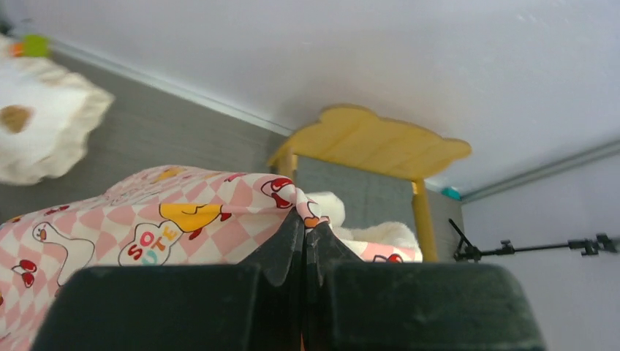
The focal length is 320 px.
(1) how far away is the cream ruffled pillow at 36,131 from the camera in this shot
Measure in mm.
Solution: Roughly 454 millimeters
(2) Work out how far the spot at 599,39 is from the cream ruffled pillow at 36,131. Measure in mm.
Solution: Roughly 874 millimeters
(3) Give me the depth of the spot at 511,28. Measure in mm.
Solution: Roughly 495 millimeters
(4) Checking: how far is the spot at 360,191 from my camera right now in mm?
Solution: Roughly 719 millimeters
